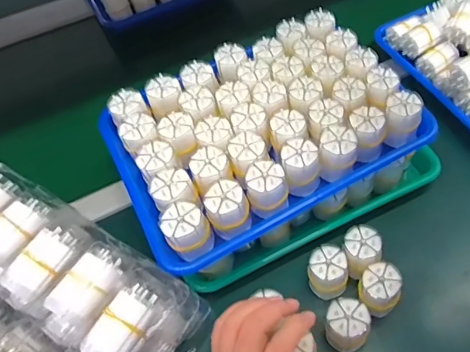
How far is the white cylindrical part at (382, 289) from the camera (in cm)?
45.1
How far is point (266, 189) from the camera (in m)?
0.427
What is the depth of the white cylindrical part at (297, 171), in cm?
46.3
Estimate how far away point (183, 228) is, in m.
0.410
